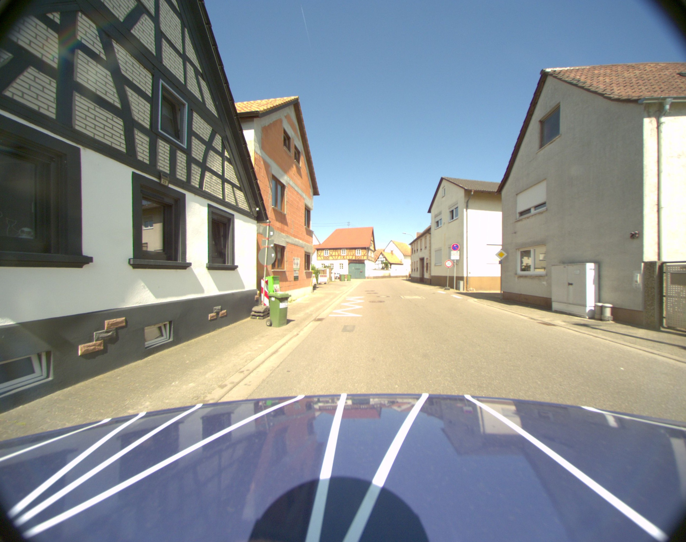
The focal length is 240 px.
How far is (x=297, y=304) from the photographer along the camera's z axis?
11755 millimetres

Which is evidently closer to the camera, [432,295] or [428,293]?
[432,295]

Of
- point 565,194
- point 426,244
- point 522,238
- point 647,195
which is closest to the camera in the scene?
point 647,195

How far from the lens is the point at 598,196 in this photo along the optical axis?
7.51 metres

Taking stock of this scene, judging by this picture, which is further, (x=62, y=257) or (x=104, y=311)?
(x=104, y=311)

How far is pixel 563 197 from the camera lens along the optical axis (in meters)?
8.91

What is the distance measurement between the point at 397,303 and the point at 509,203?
7.85 metres

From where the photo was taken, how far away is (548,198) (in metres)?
9.72

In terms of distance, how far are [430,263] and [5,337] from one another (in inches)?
1096

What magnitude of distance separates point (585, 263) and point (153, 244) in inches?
493

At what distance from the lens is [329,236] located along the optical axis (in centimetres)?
5316

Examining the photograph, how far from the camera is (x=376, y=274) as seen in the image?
49023 millimetres

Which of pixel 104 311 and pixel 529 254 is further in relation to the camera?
pixel 529 254

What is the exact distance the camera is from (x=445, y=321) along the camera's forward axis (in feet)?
26.1

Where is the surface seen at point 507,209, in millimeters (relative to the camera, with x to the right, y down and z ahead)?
(8575, -3348, 12667)

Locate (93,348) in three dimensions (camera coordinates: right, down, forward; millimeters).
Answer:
(-3480, 1038, 3335)

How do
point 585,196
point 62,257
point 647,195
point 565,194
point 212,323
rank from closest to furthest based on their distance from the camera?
point 62,257, point 212,323, point 647,195, point 585,196, point 565,194

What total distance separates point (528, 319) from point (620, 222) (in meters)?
3.70

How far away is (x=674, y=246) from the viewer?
6.20 m

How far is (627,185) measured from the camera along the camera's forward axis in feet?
21.9

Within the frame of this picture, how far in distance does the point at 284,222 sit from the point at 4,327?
378 inches

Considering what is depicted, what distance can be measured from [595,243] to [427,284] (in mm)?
20195

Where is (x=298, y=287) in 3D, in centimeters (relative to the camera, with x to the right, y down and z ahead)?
(-260, 78, 1376)
